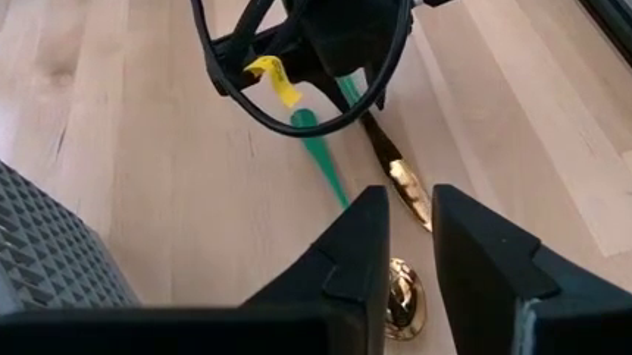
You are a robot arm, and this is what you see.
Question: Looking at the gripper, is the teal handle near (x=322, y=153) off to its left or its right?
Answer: Left, judging by the image.

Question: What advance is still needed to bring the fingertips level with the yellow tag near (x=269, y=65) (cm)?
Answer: Close to 20 cm.

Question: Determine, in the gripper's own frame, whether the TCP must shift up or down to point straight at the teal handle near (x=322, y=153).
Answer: Move down.

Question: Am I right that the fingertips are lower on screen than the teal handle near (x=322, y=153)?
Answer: Yep.

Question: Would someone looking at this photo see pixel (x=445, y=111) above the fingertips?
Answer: Yep.

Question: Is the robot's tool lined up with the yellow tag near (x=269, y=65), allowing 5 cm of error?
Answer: Nope

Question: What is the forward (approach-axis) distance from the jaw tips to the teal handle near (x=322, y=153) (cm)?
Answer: Around 25 cm to go.

